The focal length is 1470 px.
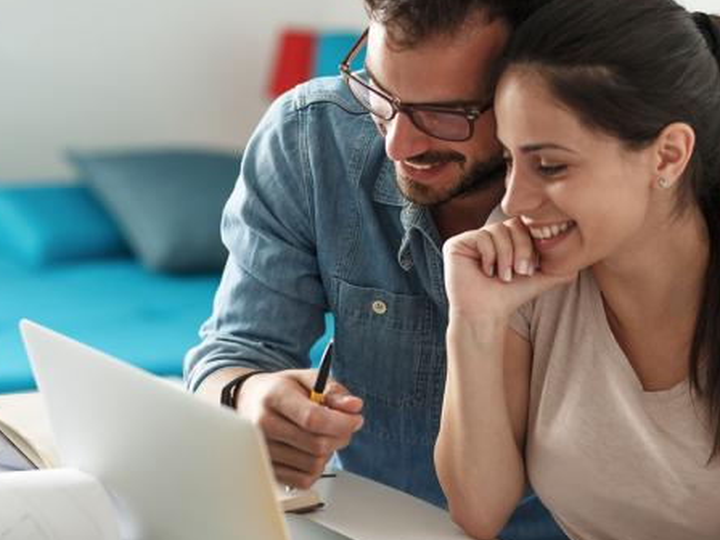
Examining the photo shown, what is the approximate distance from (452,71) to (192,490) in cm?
55

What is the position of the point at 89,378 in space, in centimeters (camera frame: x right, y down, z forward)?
(-20, 8, 109)

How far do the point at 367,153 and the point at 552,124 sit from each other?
432mm

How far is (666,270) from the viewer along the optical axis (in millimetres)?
1417

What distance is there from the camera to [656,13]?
1.30 m

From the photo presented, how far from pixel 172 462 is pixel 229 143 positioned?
10.5 feet

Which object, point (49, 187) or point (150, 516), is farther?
point (49, 187)

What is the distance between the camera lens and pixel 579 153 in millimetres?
1284

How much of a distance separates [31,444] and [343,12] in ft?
9.47

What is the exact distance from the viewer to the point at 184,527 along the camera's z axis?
110cm

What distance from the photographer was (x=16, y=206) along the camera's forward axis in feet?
11.2

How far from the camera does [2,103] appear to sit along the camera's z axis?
12.5 ft

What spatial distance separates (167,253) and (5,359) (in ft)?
2.21

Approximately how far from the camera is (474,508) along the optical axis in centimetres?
137

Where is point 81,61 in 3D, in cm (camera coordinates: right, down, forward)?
(-73, -55, 389)

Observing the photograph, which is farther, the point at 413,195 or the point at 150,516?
the point at 413,195

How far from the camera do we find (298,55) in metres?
3.88

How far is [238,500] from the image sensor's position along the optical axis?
1.01 metres

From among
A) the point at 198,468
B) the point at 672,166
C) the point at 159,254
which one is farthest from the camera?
the point at 159,254

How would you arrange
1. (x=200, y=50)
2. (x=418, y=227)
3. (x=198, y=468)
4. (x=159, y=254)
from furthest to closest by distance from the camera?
1. (x=200, y=50)
2. (x=159, y=254)
3. (x=418, y=227)
4. (x=198, y=468)

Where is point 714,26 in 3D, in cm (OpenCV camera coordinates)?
(33, -23, 137)

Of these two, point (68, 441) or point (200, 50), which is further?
point (200, 50)

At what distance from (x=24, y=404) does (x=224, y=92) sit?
261 cm
